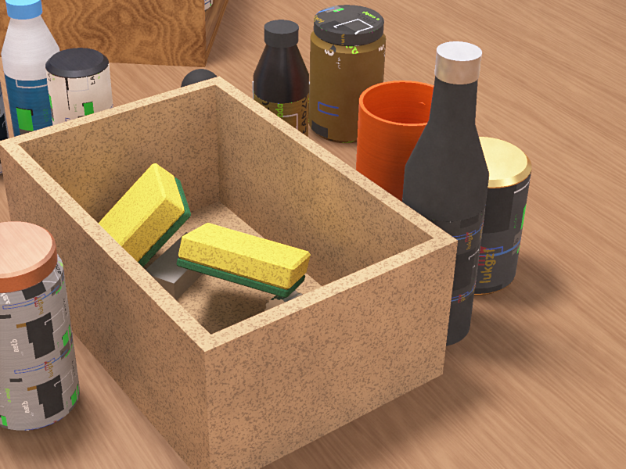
Work out which of the sponge at 148,214 and the jar at 343,68 is closer to the camera. -> The sponge
The point at 55,391 and the point at 179,195: which is further from the camera? -> The point at 179,195
Find the depth of the bottle at 453,173. -> 29.6 in
